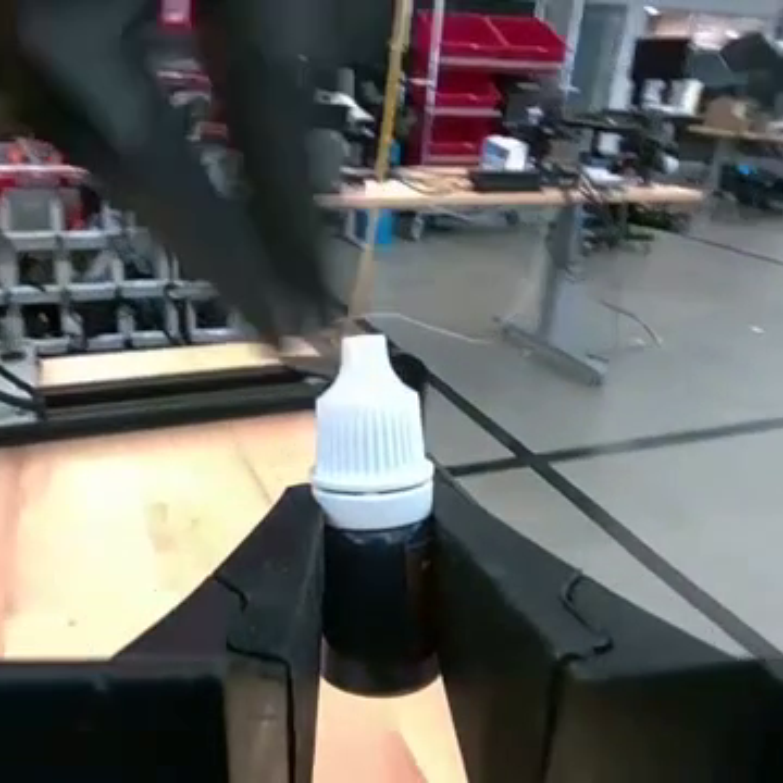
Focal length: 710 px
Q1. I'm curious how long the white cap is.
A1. about 2.7 cm

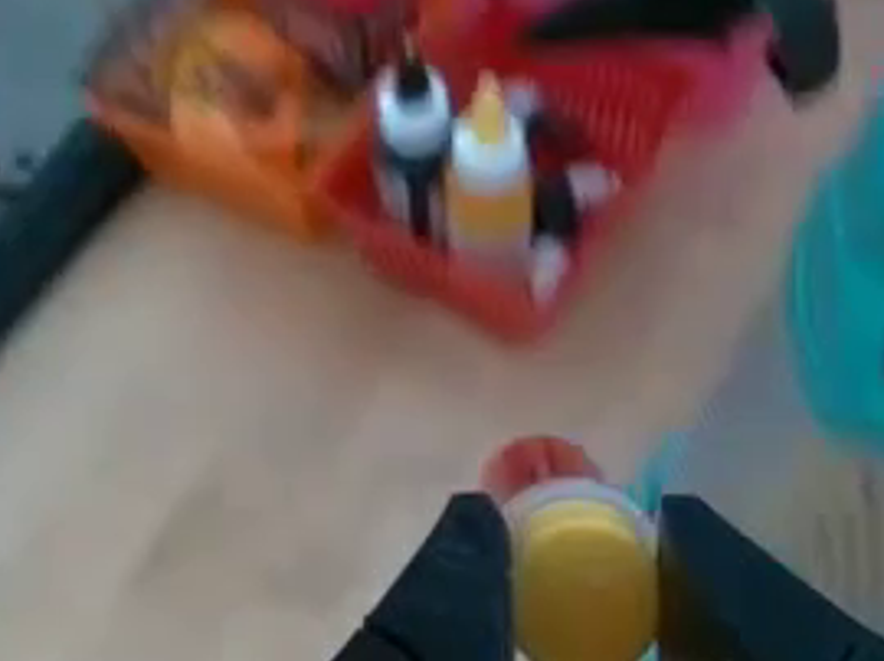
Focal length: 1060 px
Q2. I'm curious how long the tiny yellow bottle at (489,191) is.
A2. about 7.7 cm

